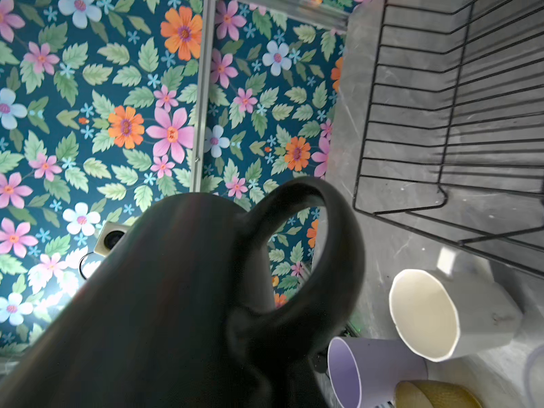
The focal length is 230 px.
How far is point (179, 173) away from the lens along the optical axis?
679 mm

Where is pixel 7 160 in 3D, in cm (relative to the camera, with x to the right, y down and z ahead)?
(-67.2, -10.5, 57.4)

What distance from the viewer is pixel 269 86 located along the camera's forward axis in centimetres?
69.3

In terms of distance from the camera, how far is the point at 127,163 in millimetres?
640

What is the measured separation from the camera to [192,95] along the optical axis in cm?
64.6

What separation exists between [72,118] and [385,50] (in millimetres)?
780

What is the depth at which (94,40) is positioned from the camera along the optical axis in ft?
1.85

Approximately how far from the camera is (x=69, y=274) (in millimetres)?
662

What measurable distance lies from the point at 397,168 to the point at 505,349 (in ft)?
0.91

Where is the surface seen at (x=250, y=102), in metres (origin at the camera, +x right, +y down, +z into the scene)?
(-0.065, -0.292, 0.689)

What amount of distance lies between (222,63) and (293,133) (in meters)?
0.29

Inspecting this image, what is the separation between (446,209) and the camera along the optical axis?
0.34 metres

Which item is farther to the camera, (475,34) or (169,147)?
(169,147)

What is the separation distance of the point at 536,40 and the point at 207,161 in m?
0.66

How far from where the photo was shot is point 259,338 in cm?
6.1

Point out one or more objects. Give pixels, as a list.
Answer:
- black wire dish rack (458, 141)
- black mug (158, 300)

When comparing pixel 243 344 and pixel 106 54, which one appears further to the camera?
pixel 106 54

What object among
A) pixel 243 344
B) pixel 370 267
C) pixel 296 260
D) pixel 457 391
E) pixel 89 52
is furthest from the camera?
pixel 296 260
